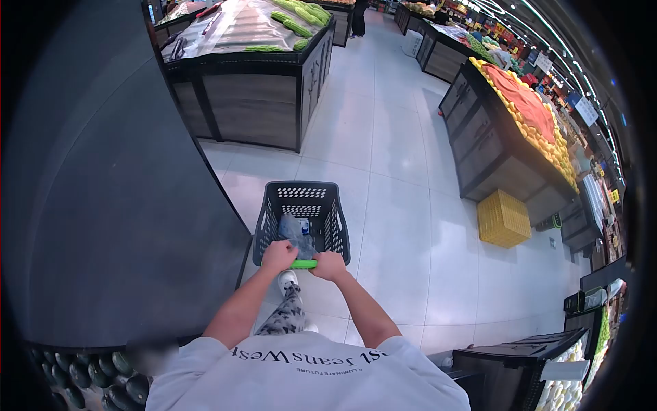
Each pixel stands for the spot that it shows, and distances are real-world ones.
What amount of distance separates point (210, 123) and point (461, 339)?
9.560 feet

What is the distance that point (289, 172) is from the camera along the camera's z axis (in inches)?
67.72

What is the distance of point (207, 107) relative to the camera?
144.5cm

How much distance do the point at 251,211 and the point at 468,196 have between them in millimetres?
2104

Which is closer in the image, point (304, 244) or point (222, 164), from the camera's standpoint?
point (304, 244)

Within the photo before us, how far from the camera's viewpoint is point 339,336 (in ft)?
3.594

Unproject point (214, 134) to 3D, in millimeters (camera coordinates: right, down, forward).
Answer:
(-968, -772, 1706)

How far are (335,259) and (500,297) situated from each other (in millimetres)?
2154

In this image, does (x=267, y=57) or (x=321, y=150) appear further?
(x=321, y=150)

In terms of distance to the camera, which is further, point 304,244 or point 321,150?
point 321,150

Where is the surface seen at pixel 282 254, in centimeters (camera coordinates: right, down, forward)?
(-9.6, 10.1, 55.6)

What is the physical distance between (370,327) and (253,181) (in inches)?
63.03

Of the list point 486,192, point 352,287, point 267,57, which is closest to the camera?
point 352,287

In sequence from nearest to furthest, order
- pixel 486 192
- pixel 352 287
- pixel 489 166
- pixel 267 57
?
pixel 352 287, pixel 267 57, pixel 489 166, pixel 486 192

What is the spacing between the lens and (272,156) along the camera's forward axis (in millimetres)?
1747

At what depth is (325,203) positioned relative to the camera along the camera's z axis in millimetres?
1253

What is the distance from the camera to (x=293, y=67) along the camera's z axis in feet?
3.435

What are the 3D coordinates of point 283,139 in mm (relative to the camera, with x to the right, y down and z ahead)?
(-268, -614, 1581)

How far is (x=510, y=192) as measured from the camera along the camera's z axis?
1445 millimetres

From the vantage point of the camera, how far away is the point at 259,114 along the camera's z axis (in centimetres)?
144.7

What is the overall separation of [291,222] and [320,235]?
20.8 centimetres

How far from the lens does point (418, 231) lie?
1582 millimetres

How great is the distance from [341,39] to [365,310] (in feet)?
13.987
